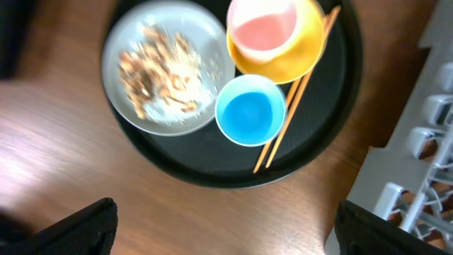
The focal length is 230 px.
What move in the plane normal to the approach direction makes the tool tip face the pale grey round plate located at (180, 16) head-on? Round it.

Left: 3 inches, then up: 3 inches.

How far sideways must you move the gripper to be aligned with the bowl located at (250, 105)? Round it.

Right: 1 inch.

gripper axis vs the black tray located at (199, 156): inside 2 inches?

No.

How much more forward travel do the fingers need to be level with the bowl located at (250, 105)? Round it.

7 inches.

20 inches forward along the gripper axis — would that still leave it short of the black tray?

No.

